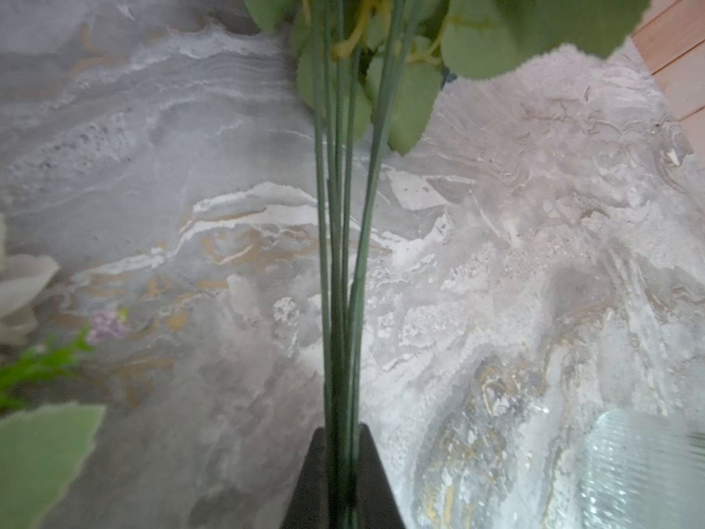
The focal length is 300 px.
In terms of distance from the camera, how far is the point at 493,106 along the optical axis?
0.203 metres

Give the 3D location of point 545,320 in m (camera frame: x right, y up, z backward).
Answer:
(0.110, -0.030, -0.173)

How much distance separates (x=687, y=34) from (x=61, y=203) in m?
0.629

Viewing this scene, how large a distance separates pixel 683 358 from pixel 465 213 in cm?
21.7

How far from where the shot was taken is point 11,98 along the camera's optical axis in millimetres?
89

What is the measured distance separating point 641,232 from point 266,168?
0.986 feet

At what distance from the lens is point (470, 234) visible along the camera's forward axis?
0.536 feet

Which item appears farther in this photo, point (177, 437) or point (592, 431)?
point (592, 431)

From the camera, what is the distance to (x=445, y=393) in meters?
0.131

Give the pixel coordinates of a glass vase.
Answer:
(658,467)

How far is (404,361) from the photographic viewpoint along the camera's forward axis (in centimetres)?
12.6

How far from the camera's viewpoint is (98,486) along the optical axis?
2.97 inches

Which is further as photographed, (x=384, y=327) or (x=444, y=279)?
(x=444, y=279)

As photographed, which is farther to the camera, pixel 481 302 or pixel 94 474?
pixel 481 302

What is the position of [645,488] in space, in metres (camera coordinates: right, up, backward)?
(0.169, -0.120, -0.174)

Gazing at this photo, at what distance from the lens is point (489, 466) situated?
0.132 metres

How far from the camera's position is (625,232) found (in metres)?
0.240

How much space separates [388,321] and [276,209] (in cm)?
6.4
